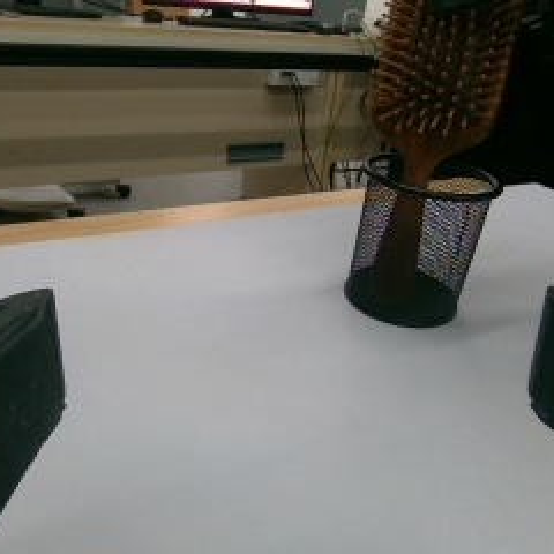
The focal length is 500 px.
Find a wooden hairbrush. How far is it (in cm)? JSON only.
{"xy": [446, 54], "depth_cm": 32.1}
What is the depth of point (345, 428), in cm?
25.6
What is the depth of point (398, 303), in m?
0.342
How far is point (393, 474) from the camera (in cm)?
23.2
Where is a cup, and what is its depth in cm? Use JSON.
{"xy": [421, 225], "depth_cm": 31.1}
